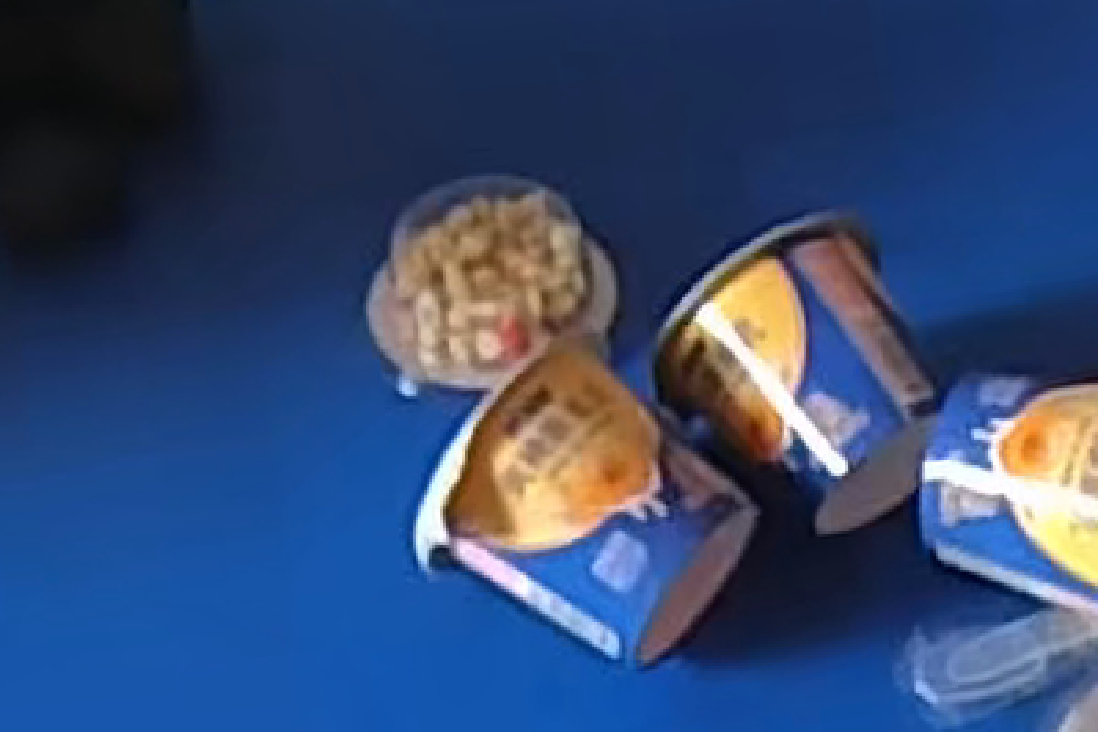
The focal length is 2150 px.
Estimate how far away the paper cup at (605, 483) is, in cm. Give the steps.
Edges: (457, 429), (718, 598)
Real size ~ 7.3 cm
Size in the image = sqrt((718 - 457)**2 + (598 - 429)**2) = 311 px
Distance = focal length * real size / size in the image = 2150 * 7.3 / 311 = 50.5 cm
